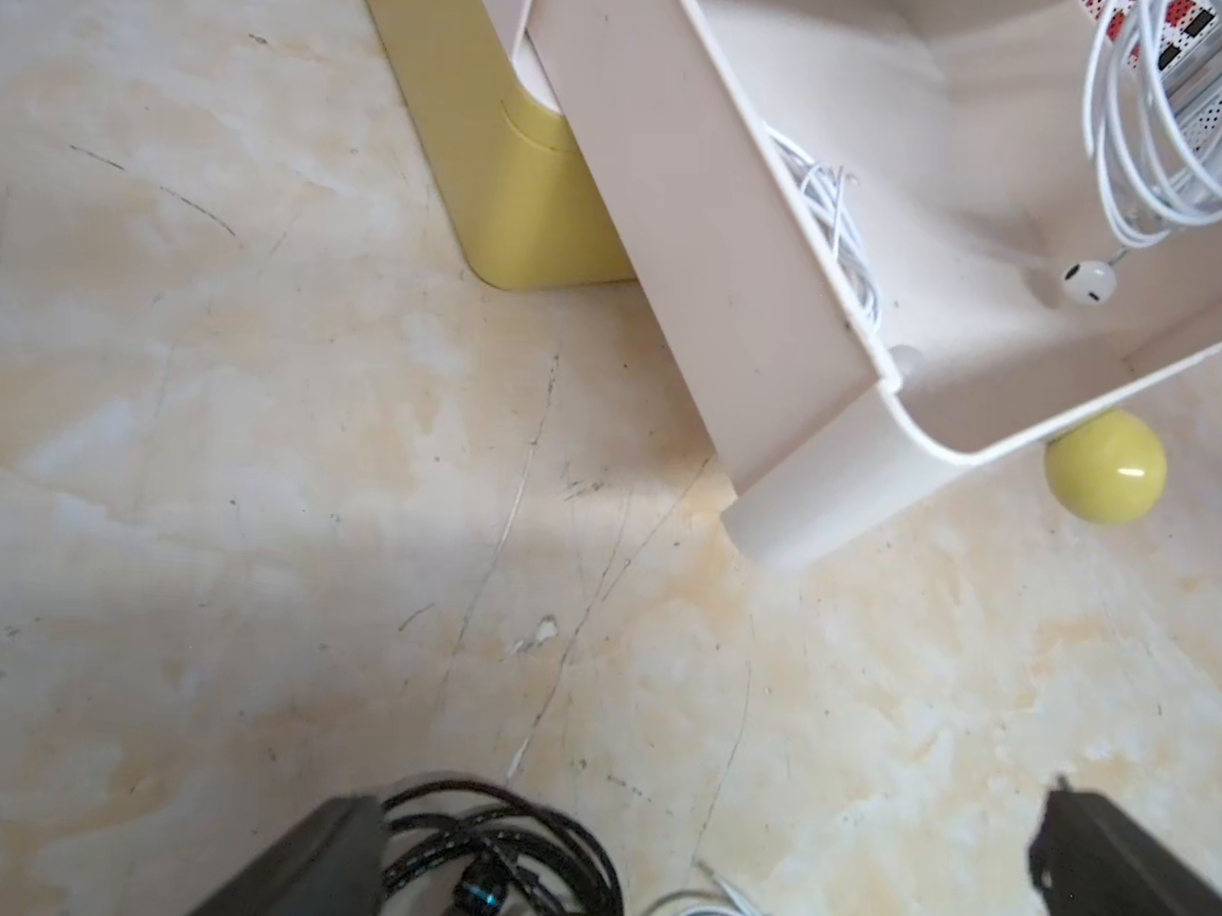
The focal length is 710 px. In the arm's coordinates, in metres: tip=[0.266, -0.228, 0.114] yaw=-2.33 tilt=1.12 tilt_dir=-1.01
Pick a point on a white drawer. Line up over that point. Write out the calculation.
White drawer: pixel (680, 15)
Spot straight below the gripper: (521, 879)
Gap right in the picture ≈ -0.019 m (measured in the arm's xy plane; from this camera angle, the point appears right of the landing spot)
Gap up in the picture ≈ 0.131 m
Picture right, in the arm's axes = (cos(yaw), sin(yaw)) = (cos(-2.33), sin(-2.33)) = (-0.688, -0.725)
Picture up, in the arm's axes = (-sin(yaw), cos(yaw)) = (0.725, -0.688)
Move = gap right × picture right + gap up × picture up = -0.019 × (-0.688, -0.725) + 0.131 × (0.725, -0.688) = (0.108, -0.076) m
Target = tip + move = (0.266, -0.228) + (0.108, -0.076) = (0.374, -0.304) m
Distance to move = √(0.108² + (-0.076)²) = 0.132 m
Lined up before the move (within 0.02 m)? 0.132 ≥ 0.02, so no
